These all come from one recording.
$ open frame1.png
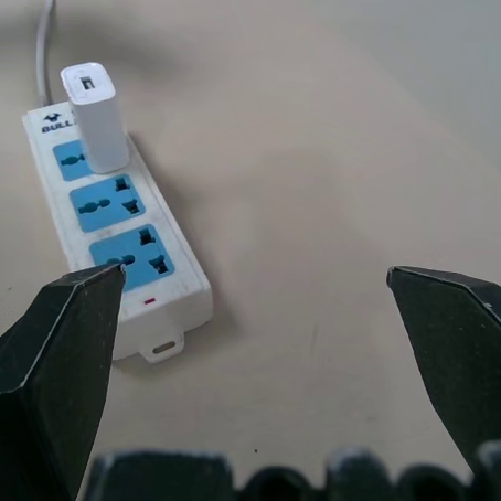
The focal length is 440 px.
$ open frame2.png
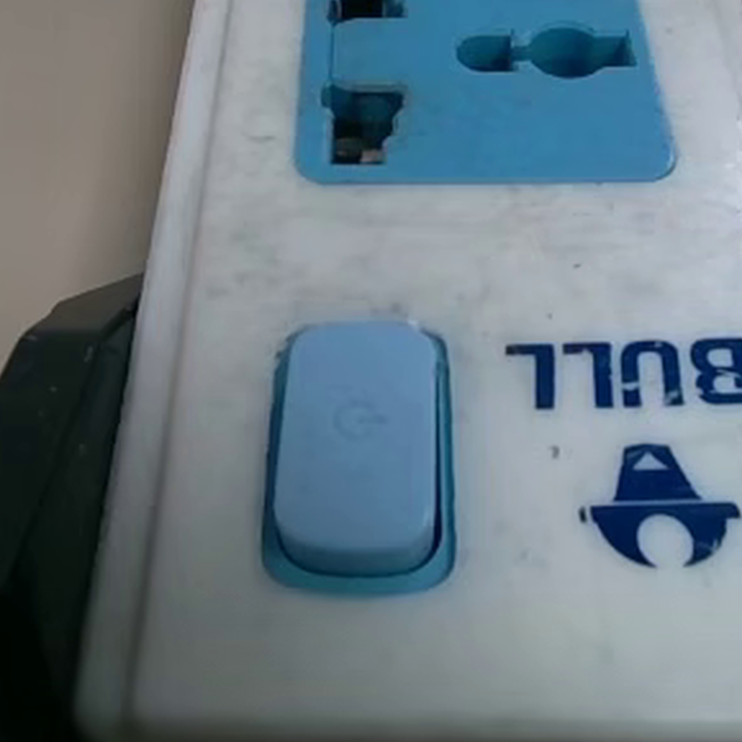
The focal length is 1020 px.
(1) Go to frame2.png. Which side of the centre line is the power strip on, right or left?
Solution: Right
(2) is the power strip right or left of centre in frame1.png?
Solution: Left
